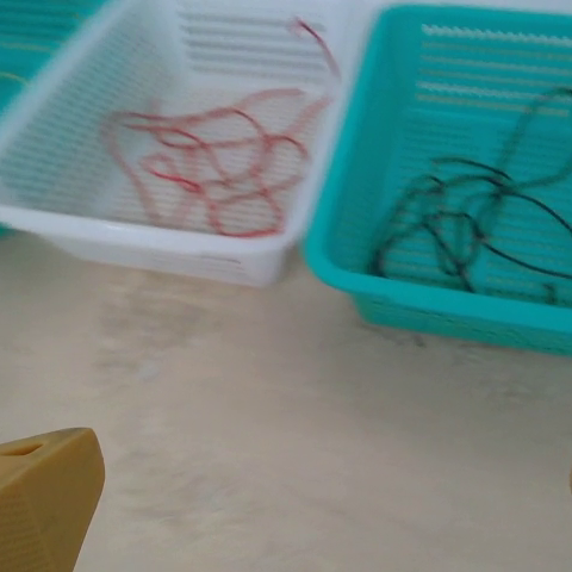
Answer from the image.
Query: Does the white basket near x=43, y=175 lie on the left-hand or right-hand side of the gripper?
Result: Left.
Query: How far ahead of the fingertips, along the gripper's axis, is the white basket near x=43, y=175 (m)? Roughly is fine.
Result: 0.32 metres.
